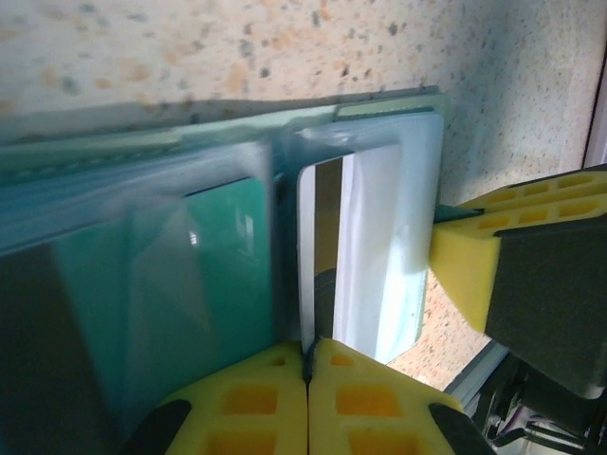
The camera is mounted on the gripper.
### The surface at <493, 135> is it farther from camera than the surface at <400, 83>? (yes/no)
yes

### How far from the camera would you say the surface at <357, 193> is? Report lengths in millimetres. A rough figure will do.
around 95 mm

### Check if the surface at <254, 180> is closer to camera than the surface at <570, 191>. (yes/no)
yes

